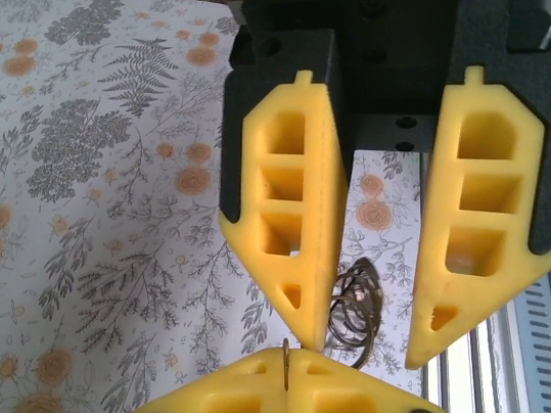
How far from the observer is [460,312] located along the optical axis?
8.4 centimetres

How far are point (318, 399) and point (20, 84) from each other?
0.590 meters

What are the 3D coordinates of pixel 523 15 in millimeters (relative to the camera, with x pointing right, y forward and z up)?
(52, 84, 40)

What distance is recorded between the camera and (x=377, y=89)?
12.3 cm

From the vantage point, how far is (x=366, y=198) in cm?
44.6

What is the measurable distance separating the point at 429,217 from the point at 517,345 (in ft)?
1.189

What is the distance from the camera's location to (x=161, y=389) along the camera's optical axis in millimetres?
325

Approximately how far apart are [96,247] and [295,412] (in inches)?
14.87

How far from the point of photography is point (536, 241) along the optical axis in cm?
7.9

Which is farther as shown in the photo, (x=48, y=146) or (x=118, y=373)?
(x=48, y=146)

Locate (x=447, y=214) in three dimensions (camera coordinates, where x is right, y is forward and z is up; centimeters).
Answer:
(3.7, 8.4, -0.2)

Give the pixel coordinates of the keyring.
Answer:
[357,309]

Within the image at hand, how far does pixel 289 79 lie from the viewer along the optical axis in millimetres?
97

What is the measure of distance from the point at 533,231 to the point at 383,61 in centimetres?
5.8

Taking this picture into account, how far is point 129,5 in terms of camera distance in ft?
2.049

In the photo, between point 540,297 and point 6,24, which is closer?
point 540,297

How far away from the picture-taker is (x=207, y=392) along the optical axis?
2.75 inches
